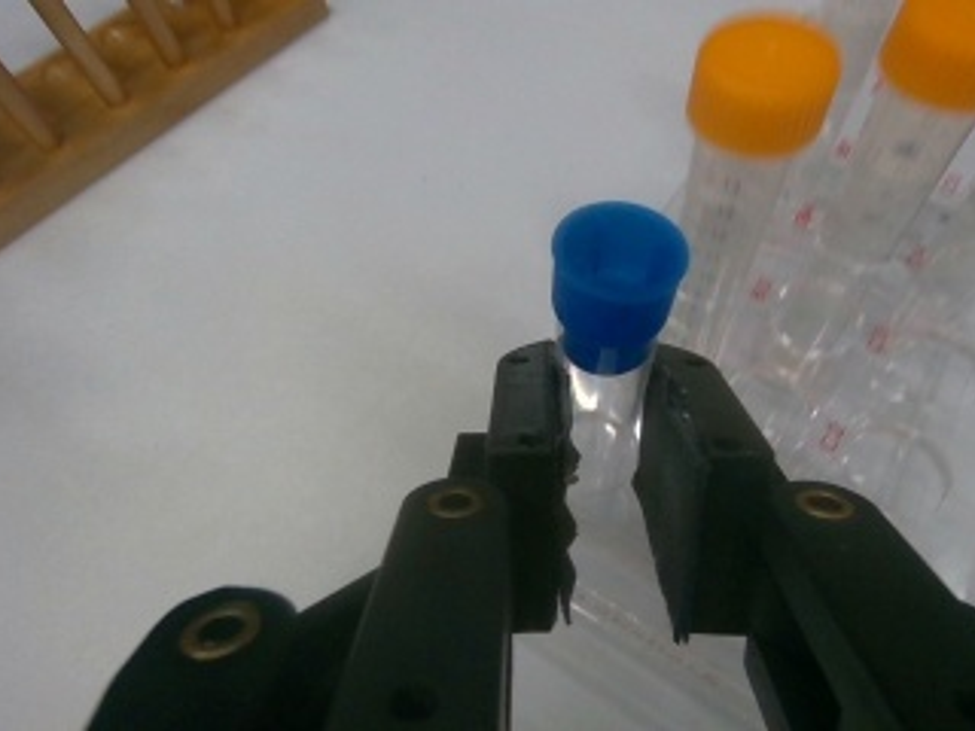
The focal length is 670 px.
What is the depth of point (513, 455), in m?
0.07
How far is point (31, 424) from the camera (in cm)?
21.2
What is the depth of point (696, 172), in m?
0.11
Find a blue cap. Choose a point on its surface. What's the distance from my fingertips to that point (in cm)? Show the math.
Where the fingertips would meet: pixel (587, 403), depth ≈ 11.2 cm
Blue cap: pixel (620, 245), depth ≈ 6.6 cm
Forward = object depth - fingertip depth = 6.6 - 11.2 = -4.6 cm
Right of the fingertips ≈ 0.0 cm
Down from the fingertips ≈ -1.8 cm
Straight-line distance = √(forward² + right² + down²) = √((-4.6)² + 0.0² + (-1.8)²) = 4.9 cm
